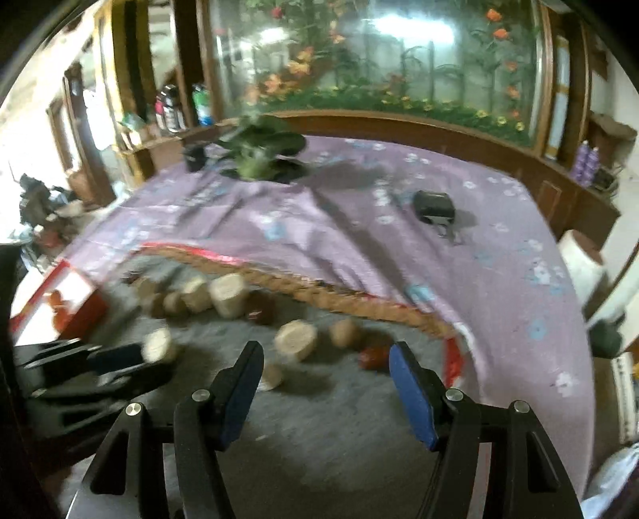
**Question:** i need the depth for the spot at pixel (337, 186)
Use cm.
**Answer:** 34.6 cm

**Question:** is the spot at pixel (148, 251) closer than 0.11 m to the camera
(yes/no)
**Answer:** no

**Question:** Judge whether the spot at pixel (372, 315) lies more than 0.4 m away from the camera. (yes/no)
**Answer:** no

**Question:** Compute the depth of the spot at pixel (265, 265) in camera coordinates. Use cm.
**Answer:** 22.4 cm

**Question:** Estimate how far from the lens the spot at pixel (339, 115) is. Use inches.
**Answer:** 38.8 in

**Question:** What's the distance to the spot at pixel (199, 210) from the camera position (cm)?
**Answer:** 33.1 cm

